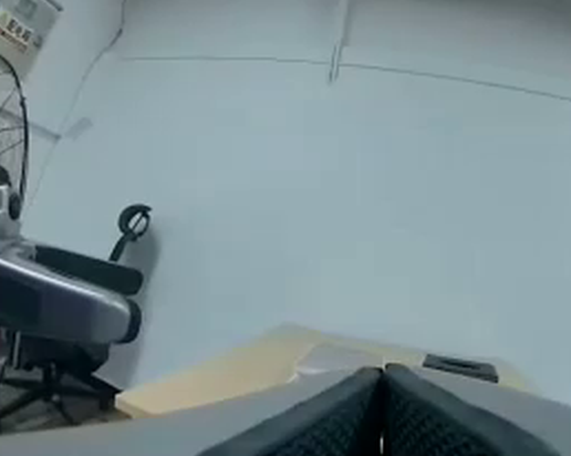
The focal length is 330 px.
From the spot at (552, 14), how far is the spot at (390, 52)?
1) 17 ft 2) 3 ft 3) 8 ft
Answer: 2) 3 ft
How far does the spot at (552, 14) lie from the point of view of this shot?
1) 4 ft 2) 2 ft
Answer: 1) 4 ft
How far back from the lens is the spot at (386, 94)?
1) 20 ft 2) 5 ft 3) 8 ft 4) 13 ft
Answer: 2) 5 ft
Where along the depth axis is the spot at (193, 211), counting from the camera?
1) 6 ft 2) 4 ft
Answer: 1) 6 ft
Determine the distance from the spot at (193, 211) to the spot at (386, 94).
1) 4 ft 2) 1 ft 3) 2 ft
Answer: 1) 4 ft
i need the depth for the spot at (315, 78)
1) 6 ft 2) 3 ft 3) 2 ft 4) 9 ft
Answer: 1) 6 ft
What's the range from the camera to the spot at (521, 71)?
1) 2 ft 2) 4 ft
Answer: 2) 4 ft
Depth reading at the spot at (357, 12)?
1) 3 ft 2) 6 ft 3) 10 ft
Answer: 2) 6 ft
